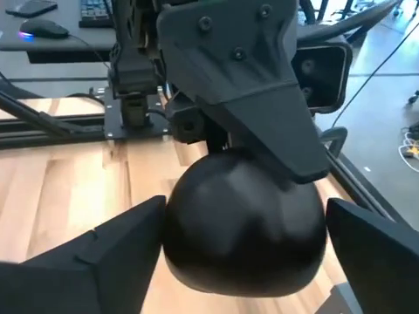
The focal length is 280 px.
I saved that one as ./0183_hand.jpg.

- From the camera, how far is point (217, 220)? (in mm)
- about 91 millimeters
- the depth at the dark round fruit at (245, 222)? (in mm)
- about 89 millimeters
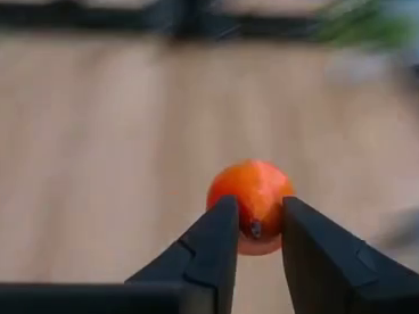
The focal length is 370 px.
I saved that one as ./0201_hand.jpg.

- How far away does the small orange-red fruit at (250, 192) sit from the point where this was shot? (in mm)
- about 110 millimeters
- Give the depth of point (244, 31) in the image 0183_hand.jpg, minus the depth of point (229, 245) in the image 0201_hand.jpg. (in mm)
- 31 millimeters
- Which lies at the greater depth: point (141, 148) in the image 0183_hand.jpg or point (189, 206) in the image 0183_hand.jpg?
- point (141, 148) in the image 0183_hand.jpg
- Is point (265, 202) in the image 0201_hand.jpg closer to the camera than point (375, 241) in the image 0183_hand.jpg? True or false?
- false
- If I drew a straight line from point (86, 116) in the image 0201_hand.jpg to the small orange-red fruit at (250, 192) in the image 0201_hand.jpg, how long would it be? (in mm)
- about 411 millimeters
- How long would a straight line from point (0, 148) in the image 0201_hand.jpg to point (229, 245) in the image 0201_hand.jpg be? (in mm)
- about 435 millimeters
